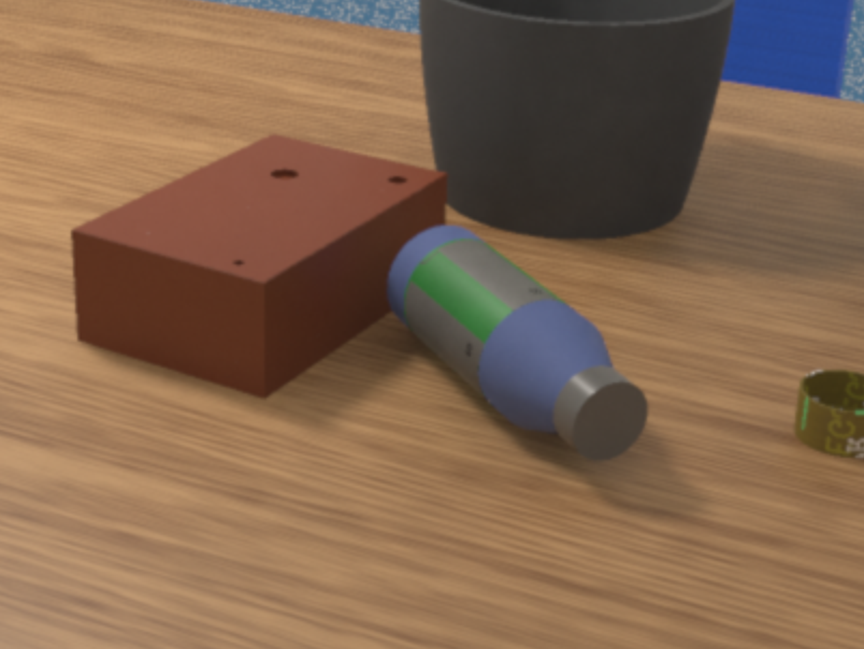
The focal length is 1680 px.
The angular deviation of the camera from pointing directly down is 65°.
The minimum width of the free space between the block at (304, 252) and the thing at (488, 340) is 12mm.
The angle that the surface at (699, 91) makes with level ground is 83°.
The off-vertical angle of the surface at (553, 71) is 4°.
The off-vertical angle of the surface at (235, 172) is 90°.
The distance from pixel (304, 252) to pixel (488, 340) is 82mm.
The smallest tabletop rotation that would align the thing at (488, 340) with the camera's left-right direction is 63°.
